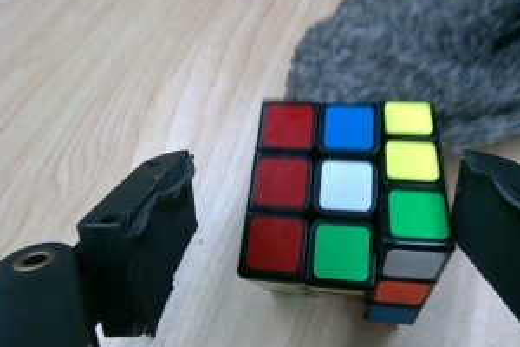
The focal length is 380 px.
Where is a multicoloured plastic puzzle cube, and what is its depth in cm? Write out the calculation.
Location: (347, 203)
Endpoints: (249, 188), (448, 219)
Apparent size = √((448 - 249)² + (219 - 188)²) = 201 px
Actual size ≈ 5.1 cm
Depth = focal length · actual size / apparent size = 380 · 5.1 / 201 = 9.6 cm
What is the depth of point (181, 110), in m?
0.201
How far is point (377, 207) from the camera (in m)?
0.097
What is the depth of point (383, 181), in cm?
9.8
